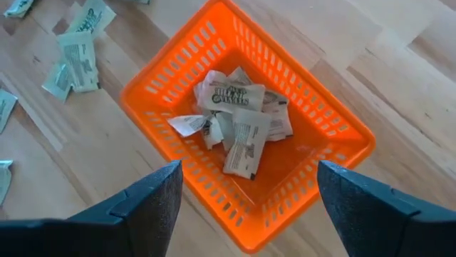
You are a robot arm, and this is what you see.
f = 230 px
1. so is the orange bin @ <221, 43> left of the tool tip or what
Yes.
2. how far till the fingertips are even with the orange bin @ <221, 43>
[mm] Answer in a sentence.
For the fingertips to be even with the orange bin @ <221, 43>, the arm must advance 127 millimetres.
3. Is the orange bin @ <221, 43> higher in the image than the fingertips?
Yes.
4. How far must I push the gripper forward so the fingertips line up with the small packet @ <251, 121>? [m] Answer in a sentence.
The gripper's remaining advance to be level with the small packet @ <251, 121> is 0.093 metres.
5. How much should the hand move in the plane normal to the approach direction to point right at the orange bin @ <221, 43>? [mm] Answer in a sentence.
In the tool frame, pointing the fingers straight at the orange bin @ <221, 43> calls for a shift of 20 millimetres left and 55 millimetres up.
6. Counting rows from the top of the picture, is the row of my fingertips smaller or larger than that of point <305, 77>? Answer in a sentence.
The row number is larger for the fingertips.
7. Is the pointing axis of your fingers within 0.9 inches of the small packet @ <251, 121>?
Yes.
